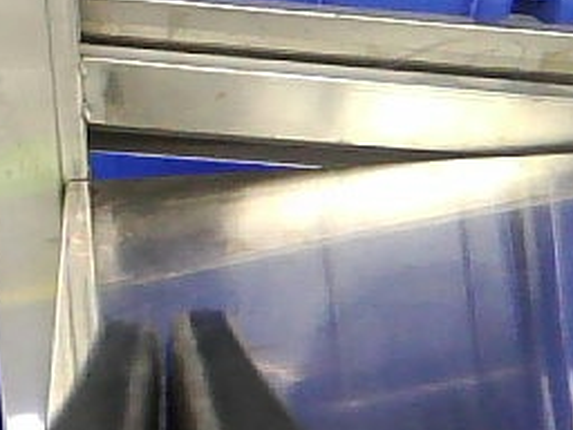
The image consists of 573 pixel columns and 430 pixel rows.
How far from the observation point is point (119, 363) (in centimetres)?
10.6

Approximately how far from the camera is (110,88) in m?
0.618

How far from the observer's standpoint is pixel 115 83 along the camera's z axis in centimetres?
61.7

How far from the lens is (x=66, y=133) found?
613mm

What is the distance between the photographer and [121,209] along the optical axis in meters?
0.588

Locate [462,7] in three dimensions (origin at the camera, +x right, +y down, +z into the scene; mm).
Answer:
(112, -133, 721)

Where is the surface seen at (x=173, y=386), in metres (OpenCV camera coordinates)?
(-0.011, 0.016, 0.106)

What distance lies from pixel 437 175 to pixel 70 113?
0.209 m

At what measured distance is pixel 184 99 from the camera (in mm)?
630

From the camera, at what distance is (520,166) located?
648 millimetres

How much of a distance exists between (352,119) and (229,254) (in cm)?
14.9

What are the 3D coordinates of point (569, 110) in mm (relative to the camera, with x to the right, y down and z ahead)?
(165, -62, 676)

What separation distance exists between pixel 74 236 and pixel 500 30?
0.968ft

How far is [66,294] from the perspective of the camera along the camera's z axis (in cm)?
50.5

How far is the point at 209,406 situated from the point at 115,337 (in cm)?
2.1

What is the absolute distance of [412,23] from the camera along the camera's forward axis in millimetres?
672
